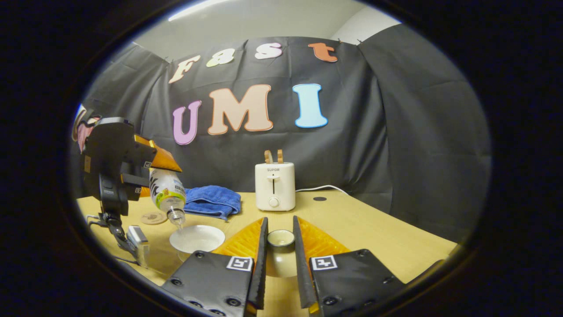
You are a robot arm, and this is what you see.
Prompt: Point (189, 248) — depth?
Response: approximately 170 mm

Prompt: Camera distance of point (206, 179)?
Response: approximately 795 mm

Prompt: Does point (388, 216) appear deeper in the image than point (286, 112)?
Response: no

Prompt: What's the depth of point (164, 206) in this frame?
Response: approximately 191 mm

